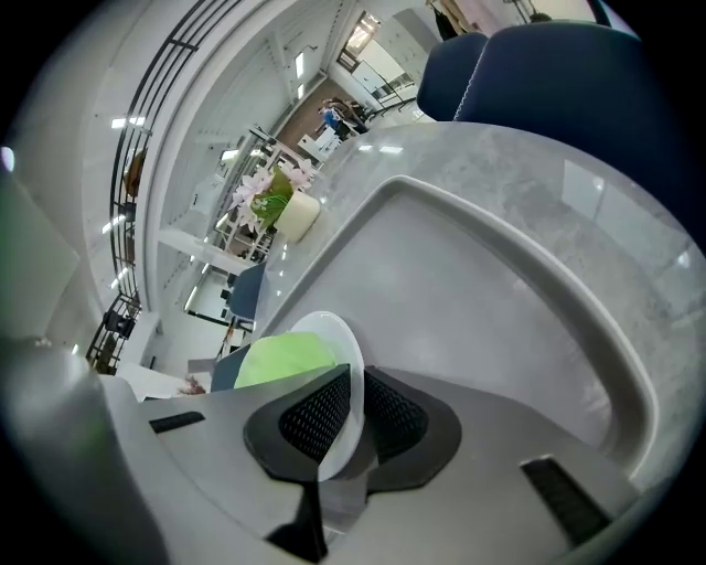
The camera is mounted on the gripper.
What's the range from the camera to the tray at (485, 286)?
The camera is 3.2 in from the tray at (485, 286).
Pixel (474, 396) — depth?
Its depth is about 2.9 in.
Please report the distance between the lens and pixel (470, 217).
3.5 in, roughly.
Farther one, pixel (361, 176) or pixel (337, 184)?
Probably pixel (337, 184).
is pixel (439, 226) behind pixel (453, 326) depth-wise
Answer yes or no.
yes
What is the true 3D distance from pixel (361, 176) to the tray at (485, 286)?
roughly 12.6 in
